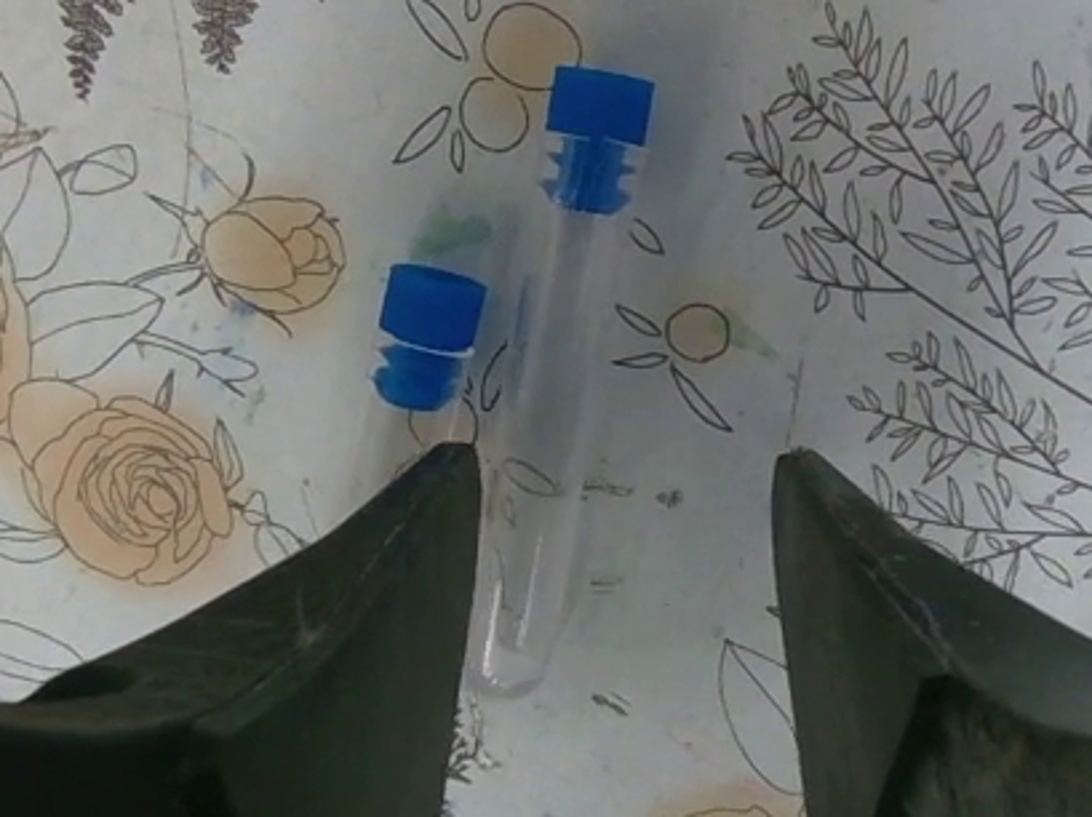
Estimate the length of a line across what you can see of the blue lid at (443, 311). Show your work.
Physical span ≈ 1.2 cm
Opposite edges: (385, 297), (479, 320)
Span in pixels = √((479 − 385)² + (320 − 297)²) = 97 px
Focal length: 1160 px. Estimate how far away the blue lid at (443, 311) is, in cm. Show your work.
Distance = focal length × physical span ÷ span in pixels = 1160 × 1.2 ÷ 97 = 14.4 cm
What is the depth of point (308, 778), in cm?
7.3
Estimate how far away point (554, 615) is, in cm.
16.2
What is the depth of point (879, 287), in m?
0.153
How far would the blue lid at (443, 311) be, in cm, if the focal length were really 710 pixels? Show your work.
Distance = focal length × physical span ÷ span in pixels = 710 × 1.2 ÷ 97 = 8.8 cm
